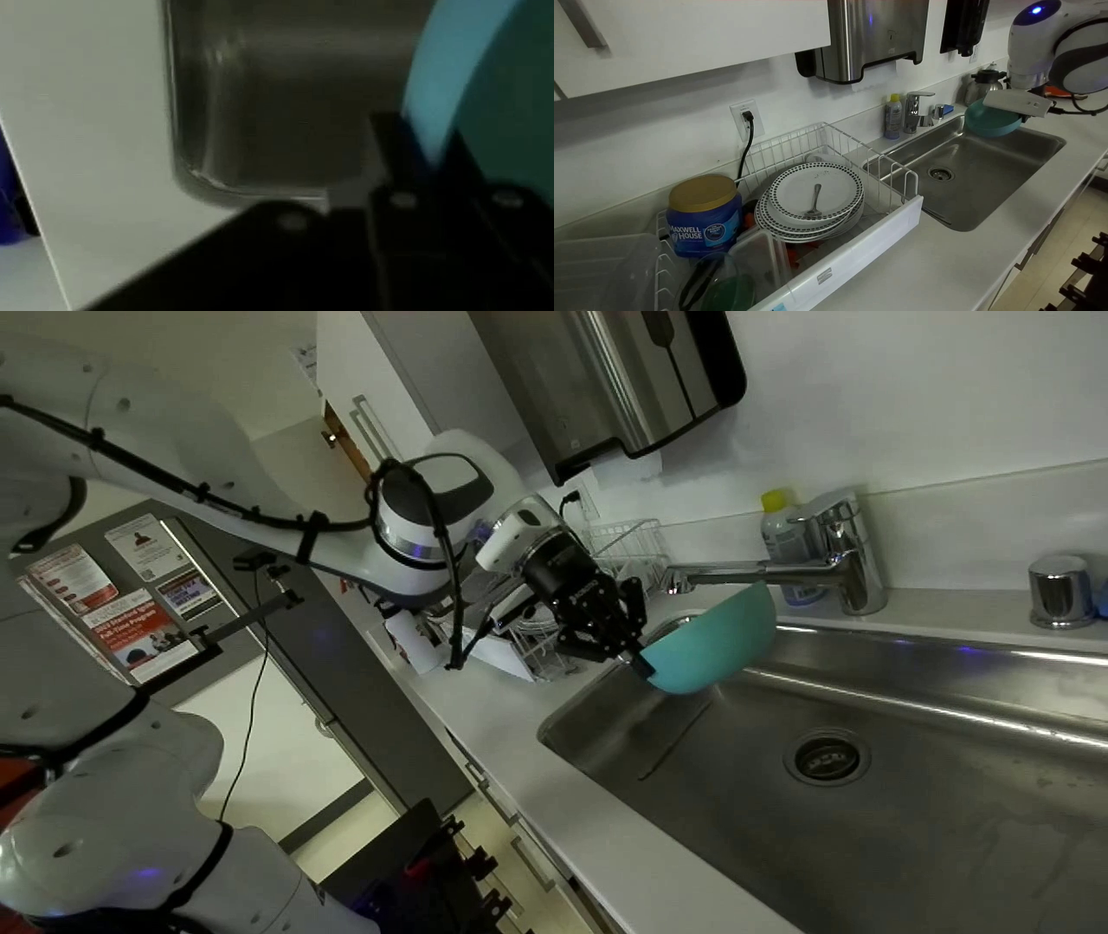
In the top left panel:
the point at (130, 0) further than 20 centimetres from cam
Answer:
Yep
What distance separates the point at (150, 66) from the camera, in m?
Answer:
0.425 metres
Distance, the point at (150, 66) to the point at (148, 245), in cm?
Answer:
19.4 centimetres
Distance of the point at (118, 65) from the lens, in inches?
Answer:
16.6 inches
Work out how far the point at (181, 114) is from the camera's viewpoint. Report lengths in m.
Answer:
0.482 metres
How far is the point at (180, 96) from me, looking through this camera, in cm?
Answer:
46.6 centimetres
